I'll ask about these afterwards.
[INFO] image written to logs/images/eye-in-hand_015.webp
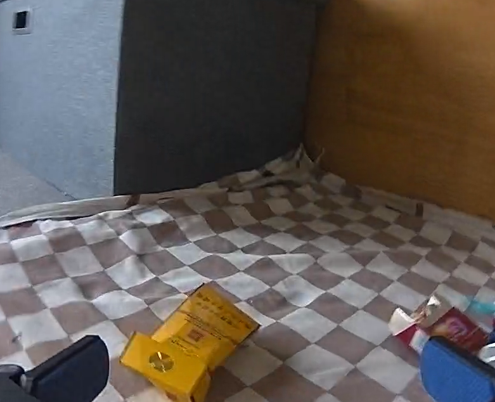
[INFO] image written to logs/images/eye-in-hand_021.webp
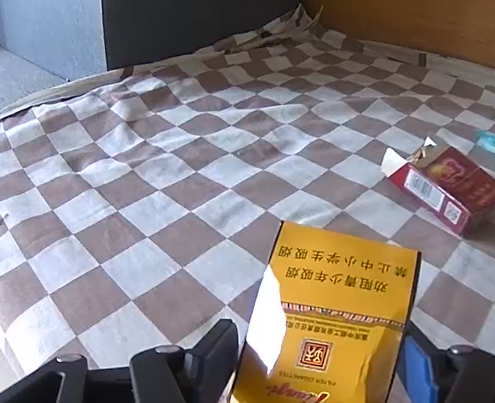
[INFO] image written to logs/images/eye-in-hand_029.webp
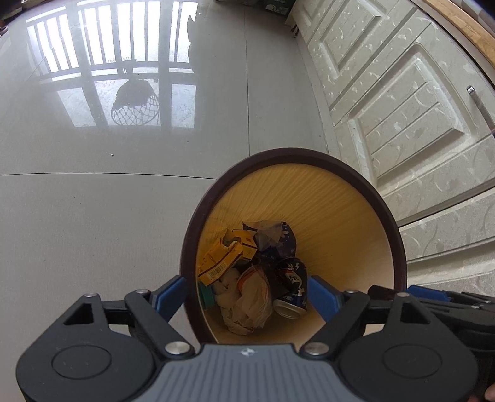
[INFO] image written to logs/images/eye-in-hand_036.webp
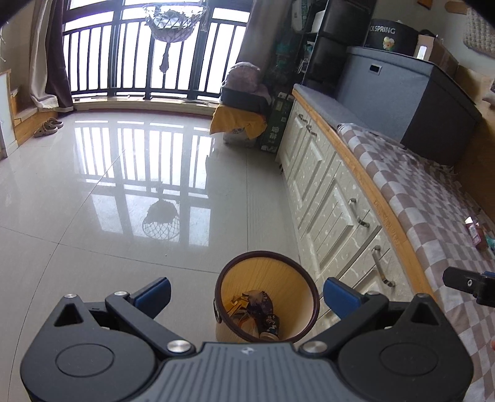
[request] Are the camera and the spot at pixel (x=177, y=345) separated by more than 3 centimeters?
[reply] yes
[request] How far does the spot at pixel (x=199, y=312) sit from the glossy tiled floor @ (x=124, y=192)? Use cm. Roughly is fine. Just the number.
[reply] 70
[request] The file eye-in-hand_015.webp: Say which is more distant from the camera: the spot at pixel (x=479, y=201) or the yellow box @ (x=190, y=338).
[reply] spot at pixel (x=479, y=201)
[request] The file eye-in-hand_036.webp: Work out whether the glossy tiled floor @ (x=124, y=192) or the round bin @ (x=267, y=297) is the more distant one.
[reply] glossy tiled floor
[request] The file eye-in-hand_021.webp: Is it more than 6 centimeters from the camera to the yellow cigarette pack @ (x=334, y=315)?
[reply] yes
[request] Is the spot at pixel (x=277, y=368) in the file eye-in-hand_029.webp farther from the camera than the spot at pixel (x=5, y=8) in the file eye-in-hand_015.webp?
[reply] no
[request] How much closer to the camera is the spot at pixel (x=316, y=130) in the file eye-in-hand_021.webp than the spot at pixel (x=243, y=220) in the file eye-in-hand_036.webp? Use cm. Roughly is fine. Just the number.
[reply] 63
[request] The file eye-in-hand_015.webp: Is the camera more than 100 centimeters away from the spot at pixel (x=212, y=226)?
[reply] no
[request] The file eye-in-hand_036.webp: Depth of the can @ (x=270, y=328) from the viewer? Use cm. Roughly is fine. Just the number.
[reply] 61
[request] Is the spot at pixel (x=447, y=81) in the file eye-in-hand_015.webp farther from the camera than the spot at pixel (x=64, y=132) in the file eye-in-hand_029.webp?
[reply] yes
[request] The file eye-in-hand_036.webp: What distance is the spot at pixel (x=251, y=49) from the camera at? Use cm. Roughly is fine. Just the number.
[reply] 140
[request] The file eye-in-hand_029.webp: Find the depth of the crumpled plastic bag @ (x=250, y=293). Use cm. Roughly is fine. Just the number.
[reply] 35
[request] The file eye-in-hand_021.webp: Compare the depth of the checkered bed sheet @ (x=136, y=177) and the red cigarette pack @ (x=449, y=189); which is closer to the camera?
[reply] red cigarette pack
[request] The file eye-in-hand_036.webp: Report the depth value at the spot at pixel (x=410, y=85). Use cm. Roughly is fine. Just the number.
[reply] 54
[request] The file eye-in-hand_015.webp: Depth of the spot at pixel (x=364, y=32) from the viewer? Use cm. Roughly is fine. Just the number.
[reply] 69
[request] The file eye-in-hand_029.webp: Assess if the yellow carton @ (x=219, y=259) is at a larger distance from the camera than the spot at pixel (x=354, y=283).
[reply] yes
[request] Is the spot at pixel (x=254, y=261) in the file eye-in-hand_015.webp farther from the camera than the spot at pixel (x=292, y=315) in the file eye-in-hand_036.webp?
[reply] no
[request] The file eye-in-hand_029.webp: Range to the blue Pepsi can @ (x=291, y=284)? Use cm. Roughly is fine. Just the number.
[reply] 36
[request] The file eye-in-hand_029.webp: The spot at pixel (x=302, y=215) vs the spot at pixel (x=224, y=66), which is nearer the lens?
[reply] spot at pixel (x=302, y=215)
